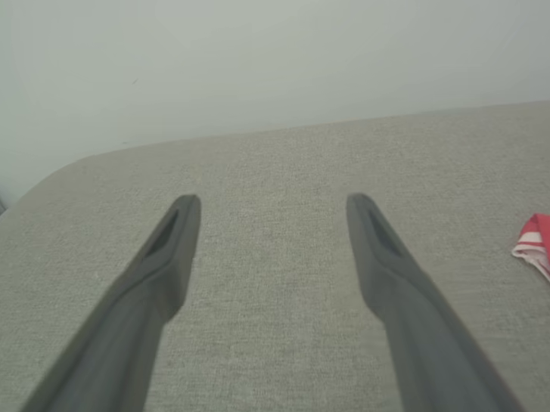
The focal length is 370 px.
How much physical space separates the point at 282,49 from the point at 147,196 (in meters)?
0.34

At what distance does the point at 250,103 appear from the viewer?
0.63 m

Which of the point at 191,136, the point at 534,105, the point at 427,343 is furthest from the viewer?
the point at 191,136

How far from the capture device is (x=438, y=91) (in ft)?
1.92

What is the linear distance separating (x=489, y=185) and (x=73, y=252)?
0.35 m

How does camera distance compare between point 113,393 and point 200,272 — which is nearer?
point 113,393

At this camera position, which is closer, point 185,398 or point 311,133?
point 185,398

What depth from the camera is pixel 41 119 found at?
69.5cm

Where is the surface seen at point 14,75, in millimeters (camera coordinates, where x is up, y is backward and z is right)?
(232, -643, -461)

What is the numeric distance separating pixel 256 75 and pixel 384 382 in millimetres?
516

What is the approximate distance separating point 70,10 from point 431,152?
0.58 meters

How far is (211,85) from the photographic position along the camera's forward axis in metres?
0.62

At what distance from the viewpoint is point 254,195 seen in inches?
13.39

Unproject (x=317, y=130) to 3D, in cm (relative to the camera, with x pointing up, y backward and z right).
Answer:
(9.5, -45.3, 5.4)

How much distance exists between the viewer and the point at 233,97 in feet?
2.06

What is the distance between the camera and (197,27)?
1.849 ft

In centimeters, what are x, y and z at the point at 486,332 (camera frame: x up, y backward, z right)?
(-6.9, -20.1, 11.6)

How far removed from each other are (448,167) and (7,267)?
399mm

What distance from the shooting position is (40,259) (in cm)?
32.7

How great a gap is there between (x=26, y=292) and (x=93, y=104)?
46.5 centimetres

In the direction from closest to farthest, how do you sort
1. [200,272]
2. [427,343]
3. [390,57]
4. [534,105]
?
[427,343]
[200,272]
[534,105]
[390,57]

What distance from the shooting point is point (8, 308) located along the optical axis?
28.6 centimetres
